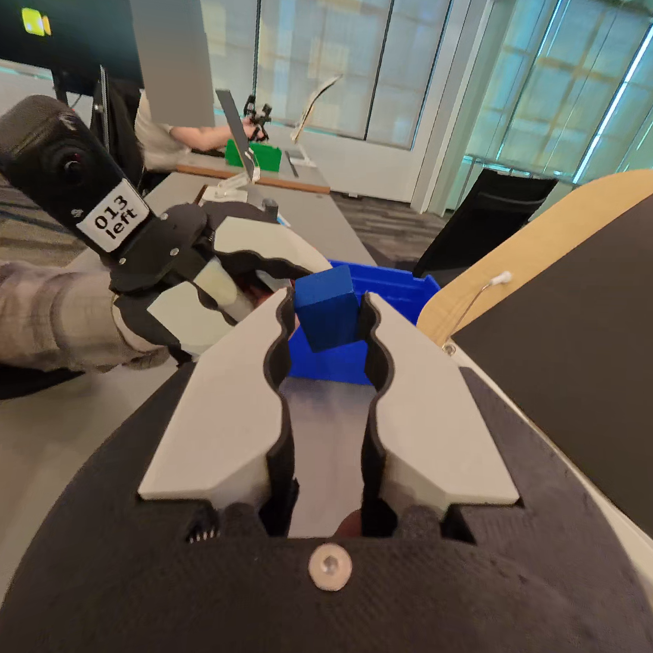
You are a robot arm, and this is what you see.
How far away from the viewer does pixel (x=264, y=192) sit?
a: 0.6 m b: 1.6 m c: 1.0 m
b
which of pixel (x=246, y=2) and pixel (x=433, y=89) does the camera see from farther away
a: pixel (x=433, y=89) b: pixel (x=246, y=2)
a
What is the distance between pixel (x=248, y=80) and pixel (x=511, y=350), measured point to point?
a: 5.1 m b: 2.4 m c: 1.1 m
a
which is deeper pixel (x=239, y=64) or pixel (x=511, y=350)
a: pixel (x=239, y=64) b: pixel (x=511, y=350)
a
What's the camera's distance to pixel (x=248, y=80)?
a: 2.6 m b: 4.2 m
b
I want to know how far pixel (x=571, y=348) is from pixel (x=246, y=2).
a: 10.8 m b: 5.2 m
b
